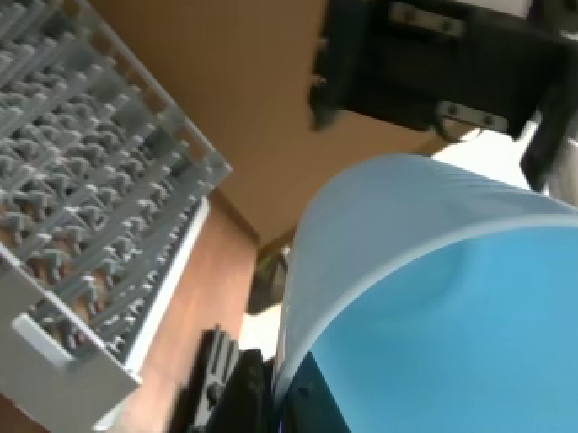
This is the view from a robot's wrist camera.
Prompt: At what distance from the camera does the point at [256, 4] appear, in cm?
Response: 81.1

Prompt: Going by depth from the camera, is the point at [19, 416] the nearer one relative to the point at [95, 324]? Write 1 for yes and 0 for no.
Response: 1

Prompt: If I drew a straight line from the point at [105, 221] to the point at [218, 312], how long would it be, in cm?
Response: 22.5

